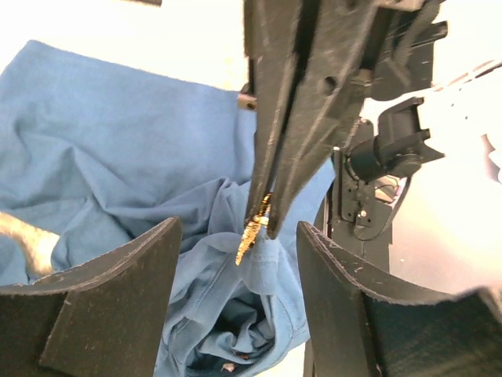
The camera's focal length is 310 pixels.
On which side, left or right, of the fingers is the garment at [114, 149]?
left
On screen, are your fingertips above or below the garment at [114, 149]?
below
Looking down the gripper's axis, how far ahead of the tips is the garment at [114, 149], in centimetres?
17.6
